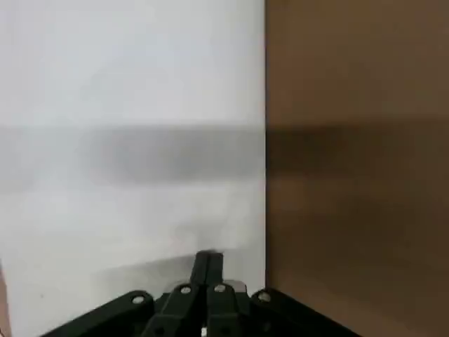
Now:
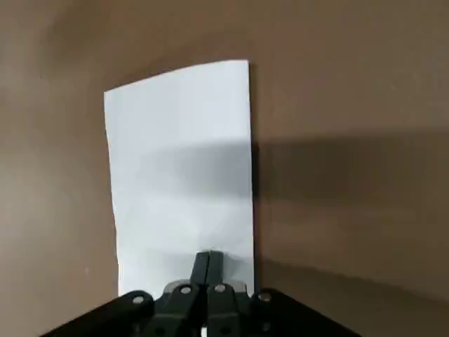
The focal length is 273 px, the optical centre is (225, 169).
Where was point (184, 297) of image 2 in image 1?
on the gripper
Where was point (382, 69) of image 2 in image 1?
out of view
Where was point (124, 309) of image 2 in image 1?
on the gripper
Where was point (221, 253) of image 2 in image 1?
on the gripper
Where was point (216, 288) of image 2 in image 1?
on the gripper
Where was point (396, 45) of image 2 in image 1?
out of view
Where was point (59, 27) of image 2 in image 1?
out of view
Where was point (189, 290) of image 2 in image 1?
on the gripper
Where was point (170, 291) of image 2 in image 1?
on the gripper
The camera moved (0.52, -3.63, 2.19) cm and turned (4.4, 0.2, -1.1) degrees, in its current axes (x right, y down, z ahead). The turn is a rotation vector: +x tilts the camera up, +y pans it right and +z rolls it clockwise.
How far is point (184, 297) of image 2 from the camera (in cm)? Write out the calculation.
Match in image 1: it moves with the camera, so can't triangulate
Depth: about 10.3 cm
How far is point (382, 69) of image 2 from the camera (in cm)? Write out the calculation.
Match in image 1: out of view, so can't triangulate
Depth: about 10.8 cm
